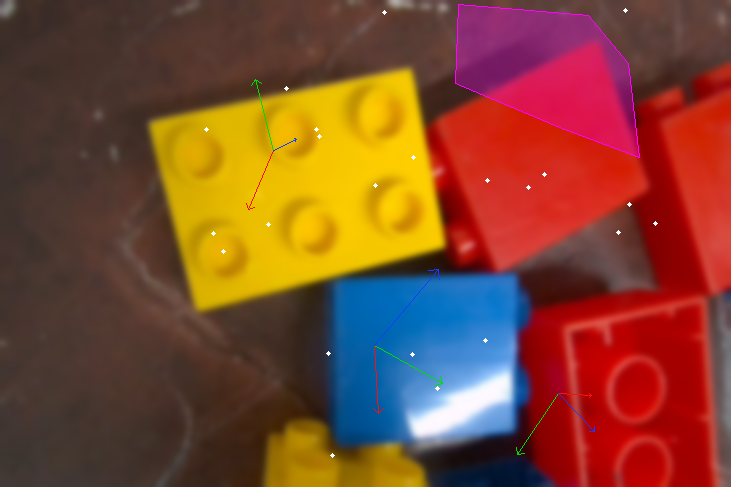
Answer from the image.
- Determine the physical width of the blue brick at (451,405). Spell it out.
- Four centimetres
